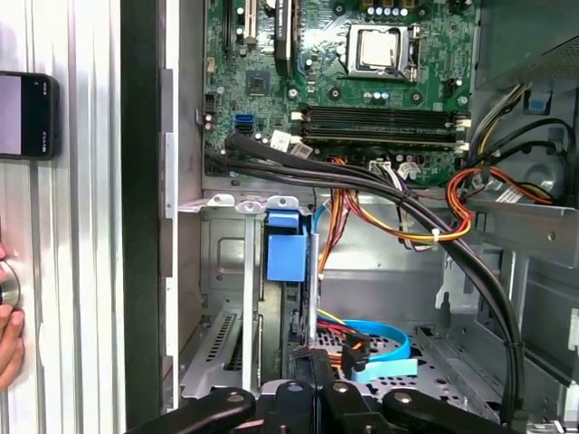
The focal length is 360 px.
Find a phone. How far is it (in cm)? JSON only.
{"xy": [29, 95], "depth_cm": 33.1}
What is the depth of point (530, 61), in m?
0.262
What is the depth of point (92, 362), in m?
0.371
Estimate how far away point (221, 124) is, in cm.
33.1
